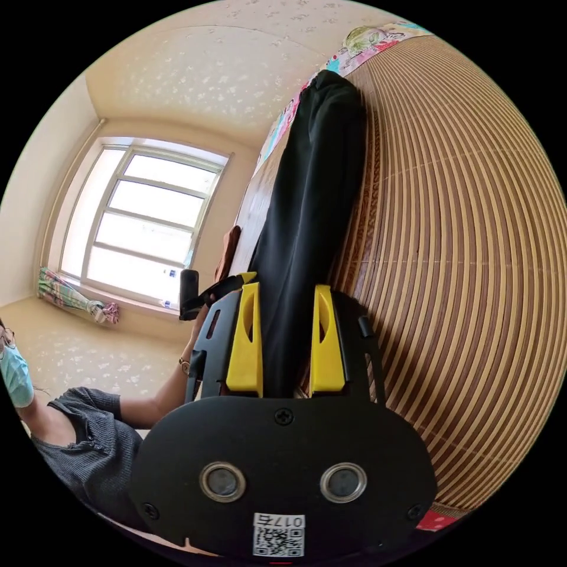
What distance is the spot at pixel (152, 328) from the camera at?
1.35 metres
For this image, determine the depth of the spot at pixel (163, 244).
1.43 metres
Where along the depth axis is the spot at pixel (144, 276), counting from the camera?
1.37 metres
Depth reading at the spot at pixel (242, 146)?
1.43 metres
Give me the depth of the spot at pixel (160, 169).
1.29 metres
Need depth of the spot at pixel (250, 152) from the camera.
1.48 metres
